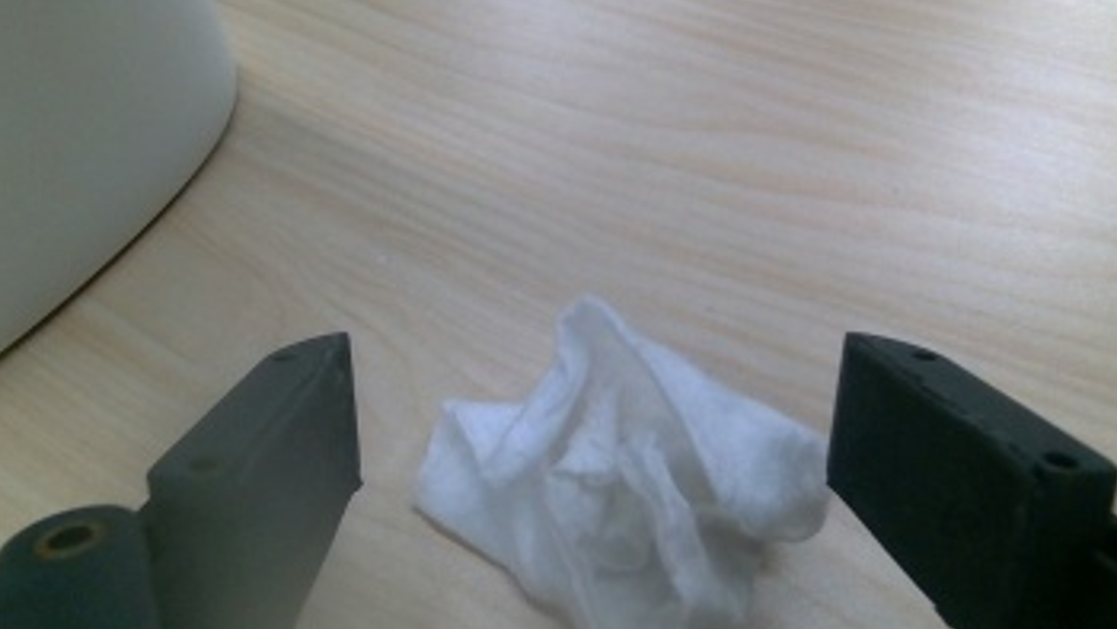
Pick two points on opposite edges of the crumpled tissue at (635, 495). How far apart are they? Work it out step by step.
Real size ≈ 5.2 cm
Endpoints: (528, 396), (751, 602)
Size in pixels = √((751 − 528)² + (602 − 396)²) = 304 px
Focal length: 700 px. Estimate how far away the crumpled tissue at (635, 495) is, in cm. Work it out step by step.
Depth = focal length × real size ÷ size in pixels = 700 × 5.2 ÷ 304 = 12.0 cm
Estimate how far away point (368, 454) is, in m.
0.156
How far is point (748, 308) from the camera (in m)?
0.171
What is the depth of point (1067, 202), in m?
0.183
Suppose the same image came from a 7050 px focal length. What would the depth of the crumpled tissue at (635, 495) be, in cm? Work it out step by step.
Depth = focal length × real size ÷ size in pixels = 7050 × 5.2 ÷ 304 = 120.6 cm
